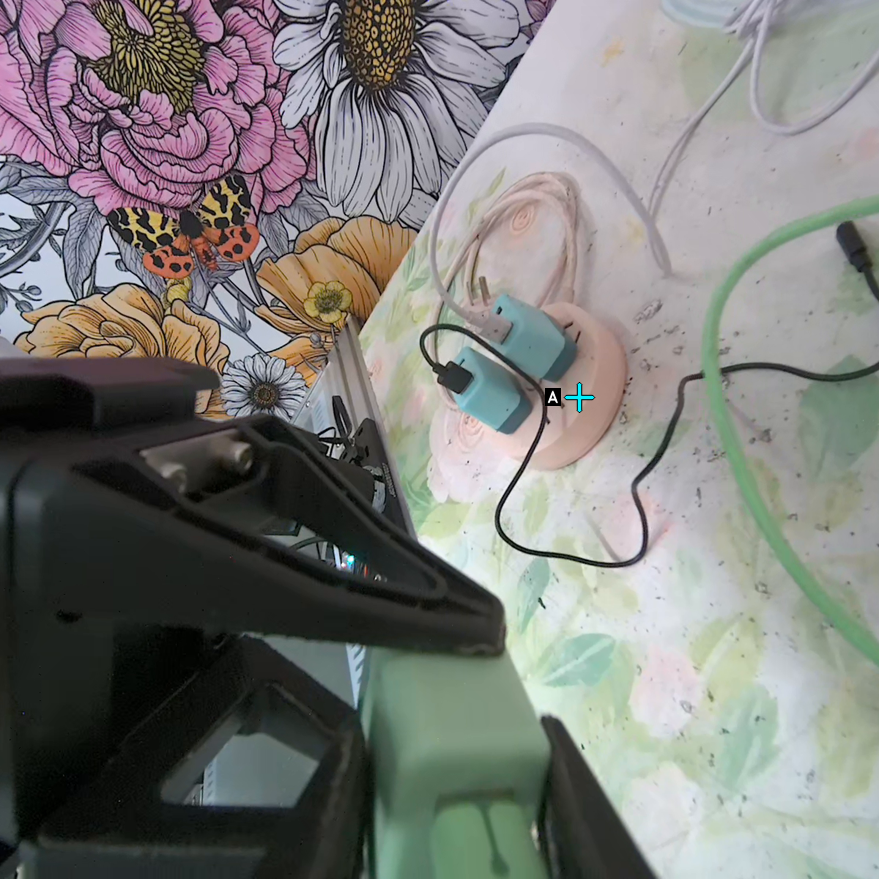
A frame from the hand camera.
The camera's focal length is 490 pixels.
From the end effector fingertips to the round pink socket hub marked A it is 9.0 inches.
